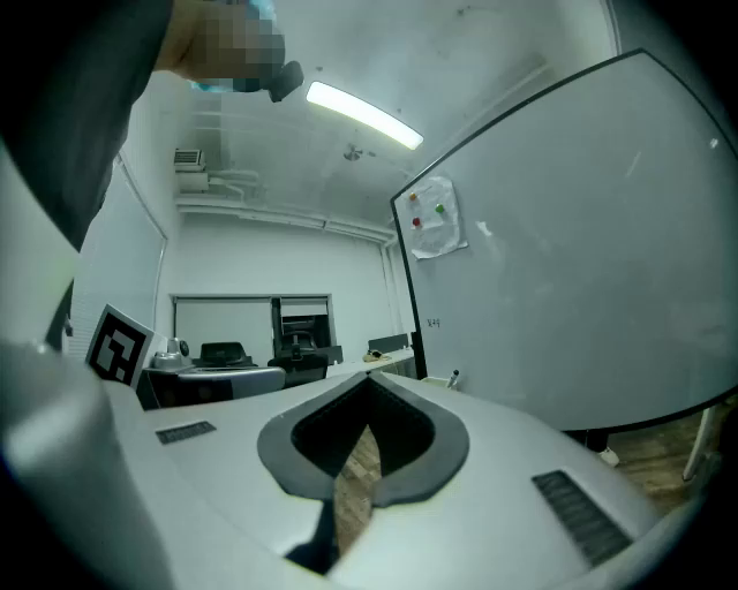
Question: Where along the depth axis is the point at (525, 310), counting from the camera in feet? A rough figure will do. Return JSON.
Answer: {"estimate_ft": 1}

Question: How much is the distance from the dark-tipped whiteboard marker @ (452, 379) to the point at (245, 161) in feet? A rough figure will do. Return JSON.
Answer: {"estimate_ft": 10}

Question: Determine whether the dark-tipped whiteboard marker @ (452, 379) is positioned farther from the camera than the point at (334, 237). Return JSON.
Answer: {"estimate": false}

